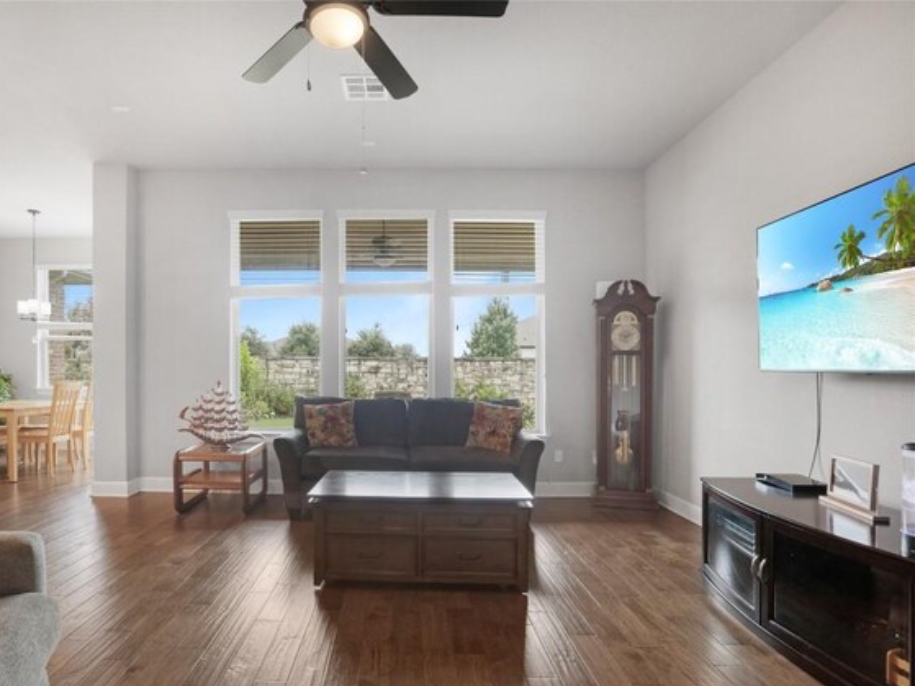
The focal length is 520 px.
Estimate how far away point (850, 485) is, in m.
2.258
